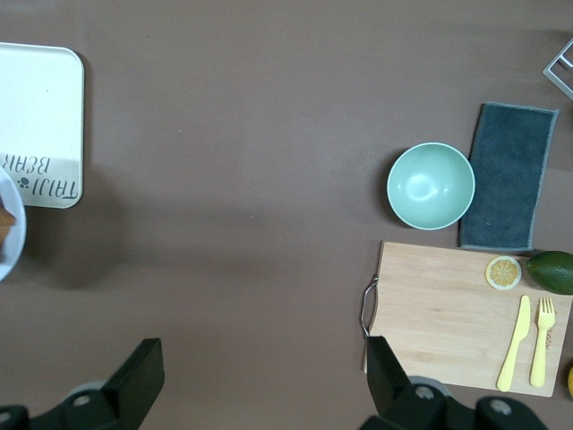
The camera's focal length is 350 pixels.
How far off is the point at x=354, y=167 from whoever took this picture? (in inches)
~22.8 in
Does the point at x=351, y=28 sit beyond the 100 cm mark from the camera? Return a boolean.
false
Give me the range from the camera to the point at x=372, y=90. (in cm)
~56.4 cm
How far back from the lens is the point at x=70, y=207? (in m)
~0.600 m
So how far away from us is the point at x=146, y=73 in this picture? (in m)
~0.573 m
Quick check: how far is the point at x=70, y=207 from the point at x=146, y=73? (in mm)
~267 mm
